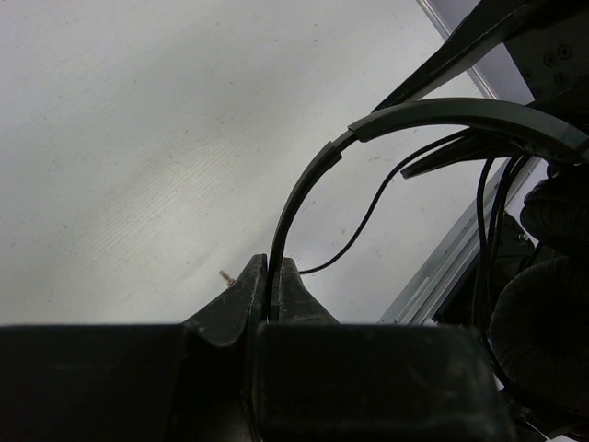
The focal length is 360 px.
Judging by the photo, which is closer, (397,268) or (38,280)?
(38,280)

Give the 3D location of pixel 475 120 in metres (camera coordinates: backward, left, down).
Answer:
(-0.110, -0.058, -0.032)

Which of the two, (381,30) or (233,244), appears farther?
(381,30)

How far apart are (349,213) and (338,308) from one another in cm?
11.0

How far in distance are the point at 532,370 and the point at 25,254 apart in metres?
0.364

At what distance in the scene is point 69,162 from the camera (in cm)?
32.4

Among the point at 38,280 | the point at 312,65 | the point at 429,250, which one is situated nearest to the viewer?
the point at 38,280

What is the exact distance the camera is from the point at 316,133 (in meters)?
0.423

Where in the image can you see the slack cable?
[370,213]

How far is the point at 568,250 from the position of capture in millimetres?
157

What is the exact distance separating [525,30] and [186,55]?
1.039ft

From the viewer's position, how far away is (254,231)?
14.96 inches

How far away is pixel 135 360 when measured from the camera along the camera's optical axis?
1.26 inches

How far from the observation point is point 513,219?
1.682 feet

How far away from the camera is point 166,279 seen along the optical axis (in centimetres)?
34.2

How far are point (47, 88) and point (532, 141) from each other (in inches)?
14.81

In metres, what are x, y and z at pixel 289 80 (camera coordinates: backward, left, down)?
(-0.419, -0.002, -0.167)

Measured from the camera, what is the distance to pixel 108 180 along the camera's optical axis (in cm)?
33.4
